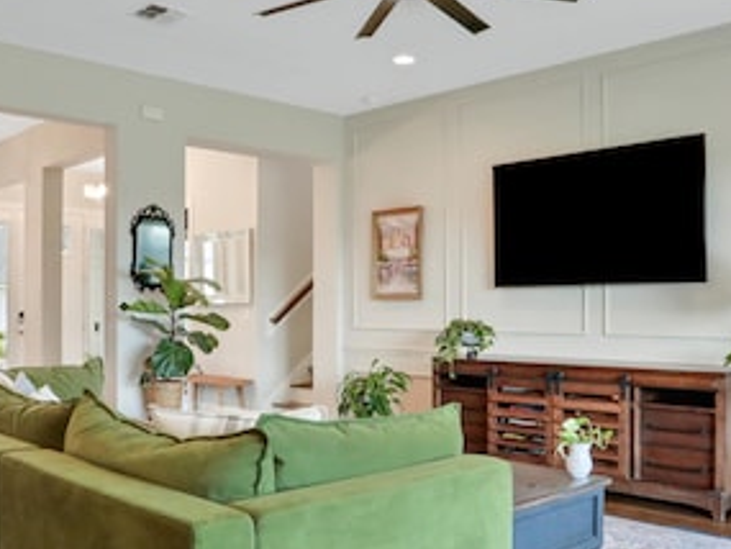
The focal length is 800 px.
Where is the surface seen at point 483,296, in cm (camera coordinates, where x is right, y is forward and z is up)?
(92, 628, -18)

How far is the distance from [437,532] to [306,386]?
6.02 metres

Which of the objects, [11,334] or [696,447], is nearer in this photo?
[696,447]

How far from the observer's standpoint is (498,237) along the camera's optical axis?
6.08 m

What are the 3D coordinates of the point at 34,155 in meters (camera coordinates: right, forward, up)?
(-3.31, 8.02, 1.18)

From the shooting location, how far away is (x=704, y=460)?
14.9ft

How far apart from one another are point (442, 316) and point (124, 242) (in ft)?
8.38

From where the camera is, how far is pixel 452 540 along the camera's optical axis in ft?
6.76

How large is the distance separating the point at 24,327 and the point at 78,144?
2.83 meters

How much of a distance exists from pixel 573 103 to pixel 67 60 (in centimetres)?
354

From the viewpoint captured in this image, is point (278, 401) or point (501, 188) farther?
point (278, 401)

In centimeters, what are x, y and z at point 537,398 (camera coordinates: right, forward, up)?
(113, 527, -82)

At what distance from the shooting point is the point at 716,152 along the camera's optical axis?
5.08 metres

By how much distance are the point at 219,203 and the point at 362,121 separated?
7.19 ft

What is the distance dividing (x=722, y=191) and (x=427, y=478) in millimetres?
3799

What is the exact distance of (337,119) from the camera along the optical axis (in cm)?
731

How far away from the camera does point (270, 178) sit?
8.06 metres

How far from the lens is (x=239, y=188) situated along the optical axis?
838 cm

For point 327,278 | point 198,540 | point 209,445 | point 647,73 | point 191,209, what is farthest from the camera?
point 191,209

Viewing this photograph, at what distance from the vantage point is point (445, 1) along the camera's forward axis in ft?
11.4

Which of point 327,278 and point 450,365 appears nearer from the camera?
point 450,365

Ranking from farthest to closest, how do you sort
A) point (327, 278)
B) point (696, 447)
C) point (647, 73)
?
point (327, 278) > point (647, 73) > point (696, 447)

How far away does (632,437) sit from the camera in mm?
4805
